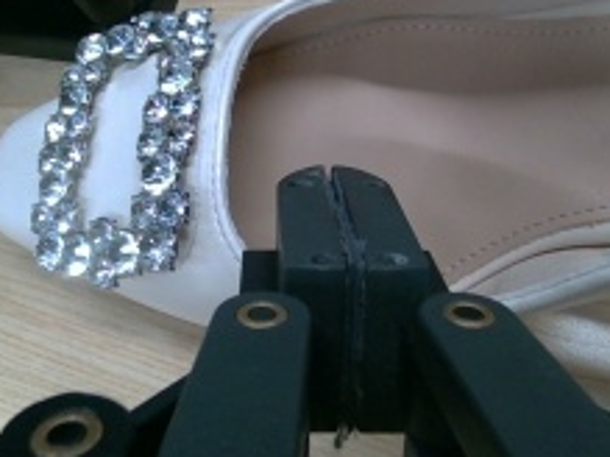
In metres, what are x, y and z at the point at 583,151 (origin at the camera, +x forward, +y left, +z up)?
(0.133, -0.061, 0.017)

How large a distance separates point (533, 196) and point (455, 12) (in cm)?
4.8

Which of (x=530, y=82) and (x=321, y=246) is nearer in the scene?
(x=321, y=246)

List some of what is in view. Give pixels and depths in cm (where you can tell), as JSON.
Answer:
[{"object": "buckle", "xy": [115, 146]}, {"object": "shoe", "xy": [530, 104], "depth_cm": 14.2}]

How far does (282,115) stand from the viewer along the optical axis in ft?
0.513

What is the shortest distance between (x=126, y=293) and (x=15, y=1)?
106 millimetres

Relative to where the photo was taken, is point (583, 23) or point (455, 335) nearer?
point (455, 335)

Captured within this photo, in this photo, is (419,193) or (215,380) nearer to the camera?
(215,380)

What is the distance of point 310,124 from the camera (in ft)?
0.510

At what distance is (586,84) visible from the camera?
13.9 centimetres

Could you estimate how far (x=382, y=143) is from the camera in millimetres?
150

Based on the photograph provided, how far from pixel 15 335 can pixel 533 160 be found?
136 millimetres

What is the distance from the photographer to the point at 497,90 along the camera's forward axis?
0.477 ft

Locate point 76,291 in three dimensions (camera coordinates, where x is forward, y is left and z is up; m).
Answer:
(0.159, 0.060, -0.016)

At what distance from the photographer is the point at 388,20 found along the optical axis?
148 millimetres

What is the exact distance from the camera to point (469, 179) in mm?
138

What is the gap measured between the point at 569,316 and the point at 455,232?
0.091 feet

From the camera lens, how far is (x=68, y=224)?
0.434 ft
